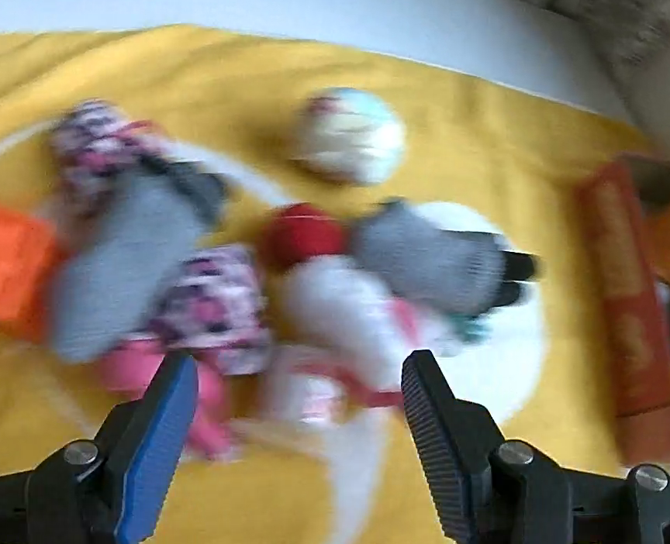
Query: distance from camera to the spot at (46,60) in cm? Digits only.
Result: 28.0
Query: distance the spot at (46,60) and the spot at (207,256)
Report lengths in cm. Digits only.
Result: 22.3
Query: Quick one: depth of the spot at (246,280) in cm? Digits only.
Result: 21.7
Query: Tell me how far into the scene the spot at (145,417) sits, measured from the camera. Report lengths in cm. Digits only.
Result: 8.7
Query: Need to know the nearer one: the spot at (137,168) or the spot at (325,122).
Result: spot at (137,168)
Query: The spot at (137,168) is how far from the spot at (145,417) in cm? Digits only.
Result: 14.6
Query: Please report the distance between the lens and the spot at (144,466). Report lengths in cm. Digits only.
Result: 7.7
Query: Not the pixel distance, the real one: how far is the spot at (325,122) from the spot at (144,466) in cm? Digits only.
Result: 21.9
